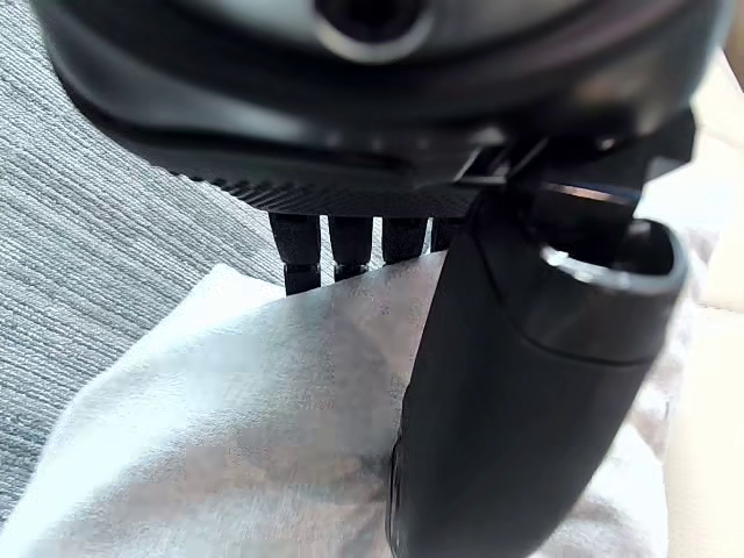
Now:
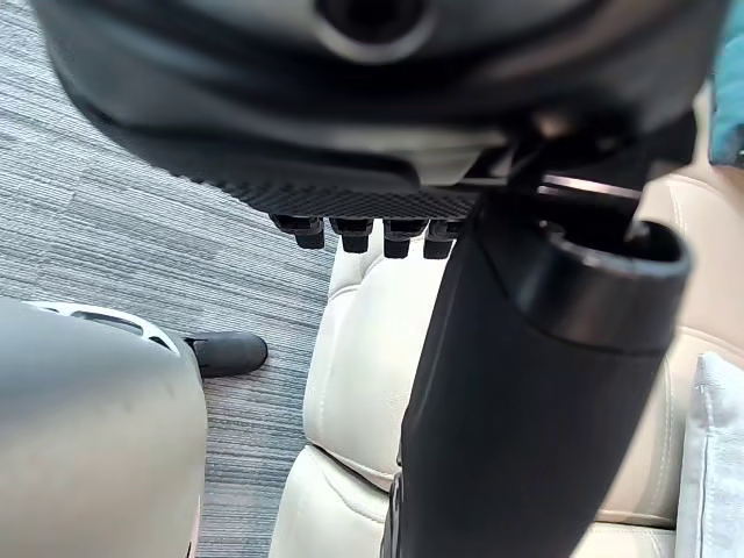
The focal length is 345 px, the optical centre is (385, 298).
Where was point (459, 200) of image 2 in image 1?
on the gripper
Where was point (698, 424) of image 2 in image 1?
out of view
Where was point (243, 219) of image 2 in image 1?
hidden
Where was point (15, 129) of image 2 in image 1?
out of view
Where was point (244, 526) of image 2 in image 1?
out of view
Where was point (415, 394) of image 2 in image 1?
on the gripper
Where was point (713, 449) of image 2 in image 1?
out of view
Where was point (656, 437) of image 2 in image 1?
out of view
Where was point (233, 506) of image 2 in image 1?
out of view
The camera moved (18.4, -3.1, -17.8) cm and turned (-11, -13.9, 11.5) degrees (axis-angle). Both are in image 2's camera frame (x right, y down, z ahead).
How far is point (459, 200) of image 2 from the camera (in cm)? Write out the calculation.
Same point in image 1: it moves with the camera, so can't triangulate
Depth by eye: about 6.1 cm
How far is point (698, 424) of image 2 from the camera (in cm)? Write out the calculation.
Same point in image 1: out of view, so can't triangulate
Depth by eye: about 31.6 cm
